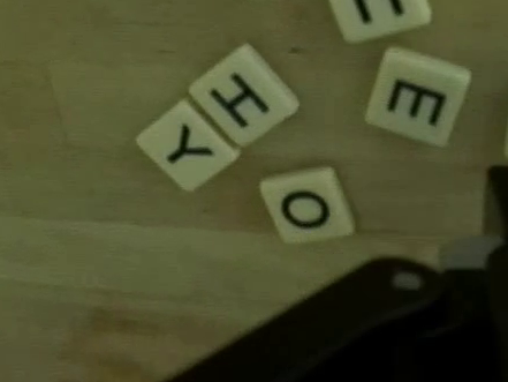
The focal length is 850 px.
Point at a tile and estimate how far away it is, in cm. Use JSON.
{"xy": [421, 89], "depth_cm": 17.9}
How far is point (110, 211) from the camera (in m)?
0.220
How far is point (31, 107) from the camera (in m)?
0.208
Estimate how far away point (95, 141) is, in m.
0.209
